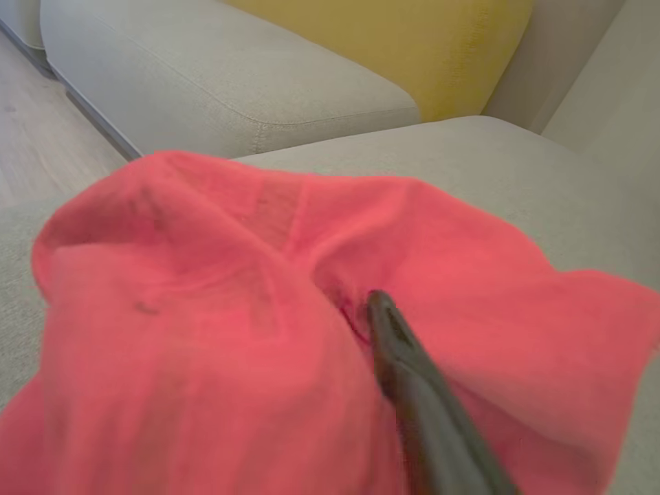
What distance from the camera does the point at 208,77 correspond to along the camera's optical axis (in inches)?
24.09

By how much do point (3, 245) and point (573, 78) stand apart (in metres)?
1.186

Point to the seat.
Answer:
(487, 151)

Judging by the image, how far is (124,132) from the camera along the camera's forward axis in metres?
0.820

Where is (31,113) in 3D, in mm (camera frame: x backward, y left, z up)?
(-1035, 971, 436)

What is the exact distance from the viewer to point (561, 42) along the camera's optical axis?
0.875 m

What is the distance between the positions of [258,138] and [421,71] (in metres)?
0.507

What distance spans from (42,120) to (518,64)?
1.416m

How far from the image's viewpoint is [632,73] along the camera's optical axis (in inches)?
33.66

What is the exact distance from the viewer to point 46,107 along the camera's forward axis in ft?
3.551

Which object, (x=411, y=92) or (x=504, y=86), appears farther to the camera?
(x=504, y=86)

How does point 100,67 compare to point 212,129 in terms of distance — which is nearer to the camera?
point 212,129

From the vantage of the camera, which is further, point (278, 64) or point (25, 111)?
point (25, 111)

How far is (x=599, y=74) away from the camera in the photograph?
2.957 ft

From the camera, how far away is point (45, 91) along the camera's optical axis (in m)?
1.159

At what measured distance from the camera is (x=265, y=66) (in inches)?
26.82

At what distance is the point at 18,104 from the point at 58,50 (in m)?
0.244

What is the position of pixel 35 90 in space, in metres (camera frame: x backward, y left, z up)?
(-1.151, 1.065, 0.570)
